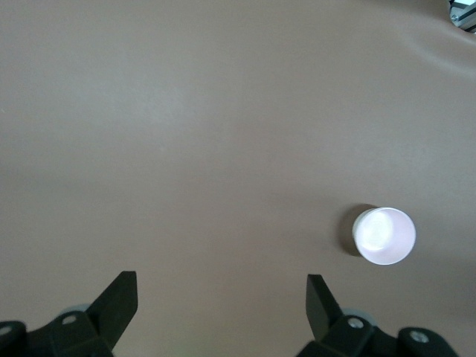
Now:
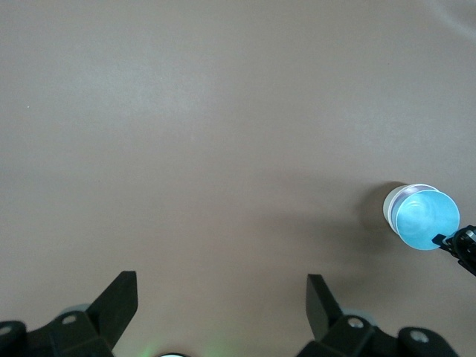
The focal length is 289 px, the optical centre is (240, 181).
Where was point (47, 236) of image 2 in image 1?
[15, 239]
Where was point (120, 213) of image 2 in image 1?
[89, 219]
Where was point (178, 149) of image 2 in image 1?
[151, 159]
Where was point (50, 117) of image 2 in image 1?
[27, 122]
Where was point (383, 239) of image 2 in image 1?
[352, 261]
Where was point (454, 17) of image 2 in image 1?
[422, 47]
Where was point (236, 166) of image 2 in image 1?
[206, 180]
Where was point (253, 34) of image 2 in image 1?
[228, 53]
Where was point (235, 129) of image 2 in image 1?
[207, 143]
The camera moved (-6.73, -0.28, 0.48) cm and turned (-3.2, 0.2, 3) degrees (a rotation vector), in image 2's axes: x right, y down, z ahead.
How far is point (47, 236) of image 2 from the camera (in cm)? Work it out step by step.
In image 1: (15, 239)
Lens distortion: small
Without the rotation = (15, 239) rotated by (3.2, -0.2, -3) degrees = (19, 234)
Disparity in x = 19 - 47 = -28 px
Pixels from centre = 19 - 240 = -221 px
Depth = (focal length × move right - pixels from centre × move ahead) / disparity = (289 × (-6.73) - (-221) × 0.48) / (-28) = (-1944.97 - (-106.08)) / (-28) = -1838.89 / (-28) = 65.7 cm
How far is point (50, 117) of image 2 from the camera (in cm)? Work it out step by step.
In image 1: (27, 122)
Lens distortion: small
Without the rotation = (27, 122) rotated by (3.2, -0.2, -3) degrees = (20, 116)
Disparity in x = 20 - 50 = -30 px
Pixels from centre = 20 - 240 = -220 px
Depth = (focal length × move right - pixels from centre × move ahead) / disparity = (289 × (-6.73) - (-220) × 0.48) / (-30) = (-1944.97 - (-105.6)) / (-30) = -1839.37 / (-30) = 61.3 cm
